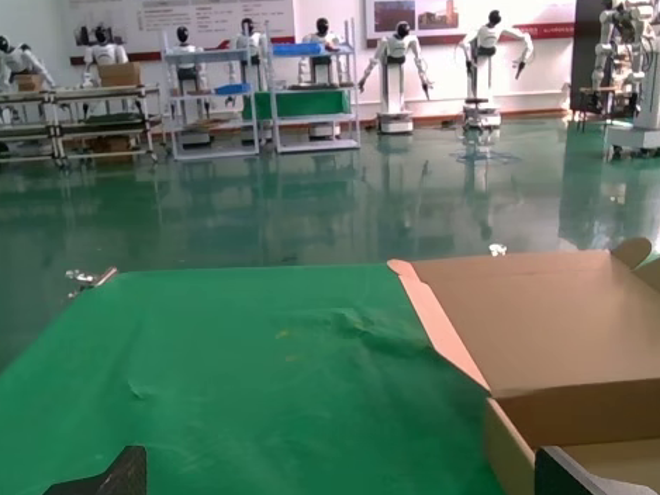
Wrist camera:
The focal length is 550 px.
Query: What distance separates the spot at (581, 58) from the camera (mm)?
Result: Roughly 5864 mm.
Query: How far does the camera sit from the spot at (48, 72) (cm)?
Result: I'd say 517.4 cm.
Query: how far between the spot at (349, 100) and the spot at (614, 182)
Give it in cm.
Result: Approximately 237.9 cm.
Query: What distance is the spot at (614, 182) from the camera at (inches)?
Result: That's 154.6 in.
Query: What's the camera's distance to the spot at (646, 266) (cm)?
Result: About 65.0 cm.
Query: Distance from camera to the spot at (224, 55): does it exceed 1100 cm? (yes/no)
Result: No.
